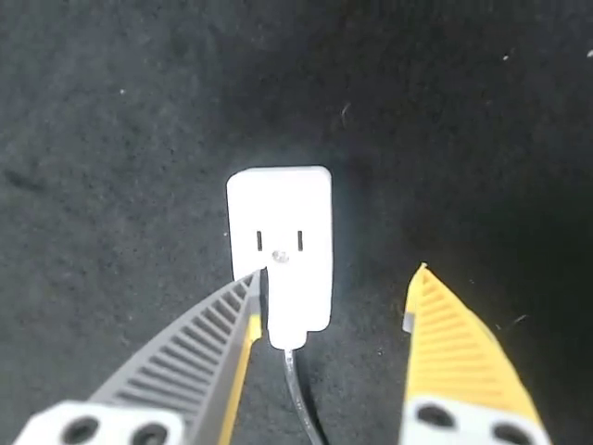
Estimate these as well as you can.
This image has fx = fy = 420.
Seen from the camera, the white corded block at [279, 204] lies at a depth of 5 in.
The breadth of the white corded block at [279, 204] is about 1 in.
